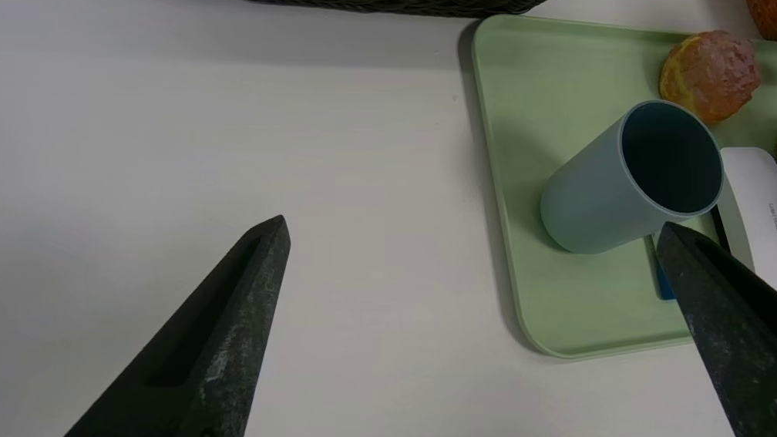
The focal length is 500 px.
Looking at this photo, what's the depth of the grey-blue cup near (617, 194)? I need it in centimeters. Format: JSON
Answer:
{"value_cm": 27.8}
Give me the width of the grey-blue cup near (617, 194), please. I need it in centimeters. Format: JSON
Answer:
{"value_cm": 6.7}
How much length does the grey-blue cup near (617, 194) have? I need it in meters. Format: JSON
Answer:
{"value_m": 0.113}
